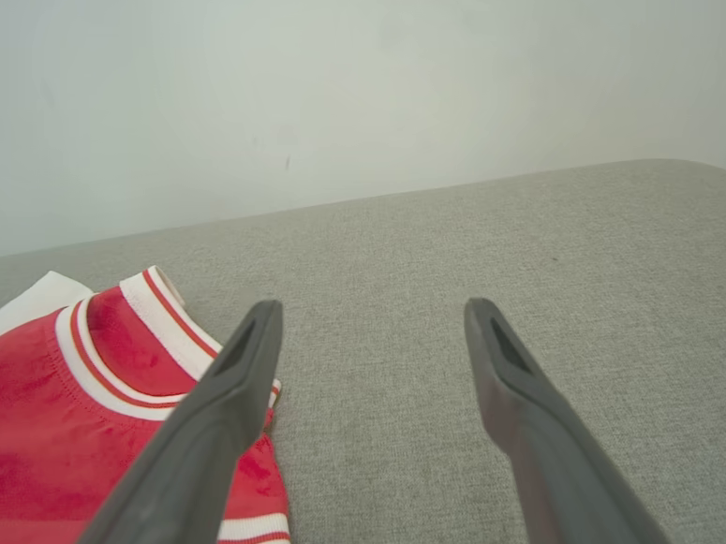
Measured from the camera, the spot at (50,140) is 57 cm away.
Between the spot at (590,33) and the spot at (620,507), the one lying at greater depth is the spot at (590,33).
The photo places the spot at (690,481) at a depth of 16 cm.
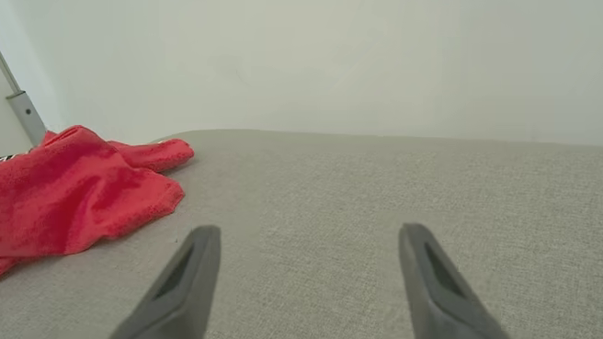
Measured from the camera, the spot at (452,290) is 8 cm away.
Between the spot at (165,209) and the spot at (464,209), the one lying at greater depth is the spot at (165,209).
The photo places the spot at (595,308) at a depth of 20 cm.
